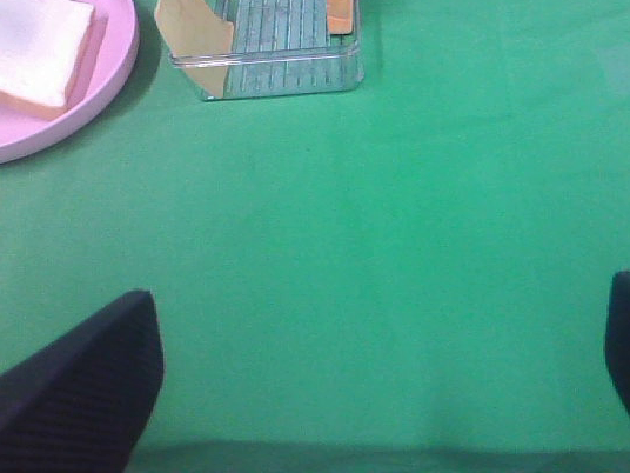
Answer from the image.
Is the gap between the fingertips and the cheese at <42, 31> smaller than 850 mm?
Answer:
yes
